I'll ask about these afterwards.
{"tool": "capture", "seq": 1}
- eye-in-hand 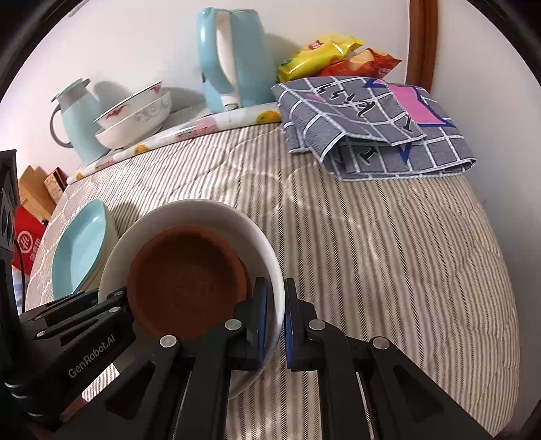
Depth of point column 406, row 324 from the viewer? 0.133 meters
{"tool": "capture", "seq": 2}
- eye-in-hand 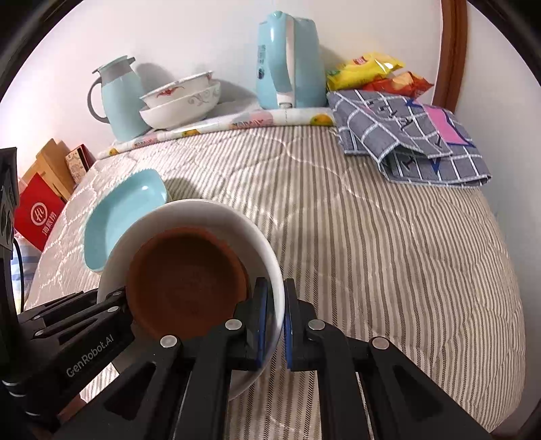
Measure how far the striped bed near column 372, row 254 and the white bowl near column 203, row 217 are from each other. 0.158 meters
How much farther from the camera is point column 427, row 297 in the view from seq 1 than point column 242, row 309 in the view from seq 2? 0.053 meters
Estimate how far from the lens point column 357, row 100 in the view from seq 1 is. 0.233 meters
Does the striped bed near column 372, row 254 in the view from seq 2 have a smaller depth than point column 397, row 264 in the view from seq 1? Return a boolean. false
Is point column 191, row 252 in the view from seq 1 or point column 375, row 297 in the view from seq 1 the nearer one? point column 191, row 252 in the view from seq 1
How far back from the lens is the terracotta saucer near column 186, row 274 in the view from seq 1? 0.118 meters
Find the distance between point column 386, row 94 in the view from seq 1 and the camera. 0.221 meters
